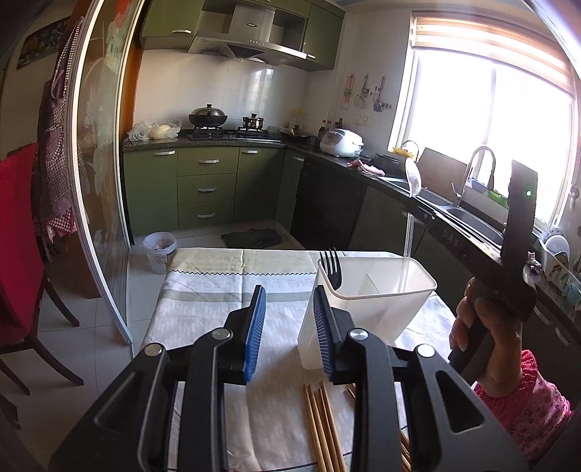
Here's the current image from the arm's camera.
How far is point <154, 125> to point <254, 64>? Taking depth into account, point <154, 125> and point <254, 64> are 1.13 m apart.
how far is it point <353, 336> to point <226, 211> Measured point to point, point <353, 336> and point <226, 211> are 1.81 m apart.
I'd like to know which is nearer the camera: point <354, 200> or point <226, 211>. Depth-wise, of point <354, 200> and point <226, 211>, the nearer is point <354, 200>.
Which lies at the greater depth: point <254, 64> or point <353, 336>? Between point <254, 64> and point <353, 336>, the greater distance from the camera belongs to point <254, 64>.
How far does point <124, 173> lie from the point of view of this shot? The picture puts point <124, 173> at a depth of 1.19 m.
Please tell me the depth of point <154, 125> as seen from the camera. The depth of point <154, 125> is 1.30 m.
